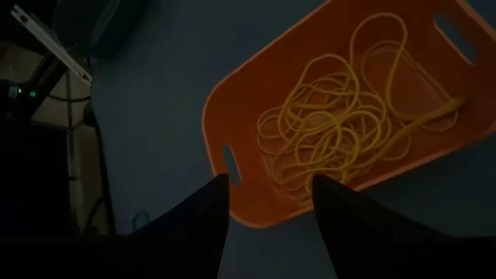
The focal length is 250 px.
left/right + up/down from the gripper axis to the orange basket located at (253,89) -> 8 mm left and 26 mm up
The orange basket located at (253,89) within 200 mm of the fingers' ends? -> Yes
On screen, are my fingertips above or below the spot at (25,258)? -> Above
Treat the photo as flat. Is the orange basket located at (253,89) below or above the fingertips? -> Above
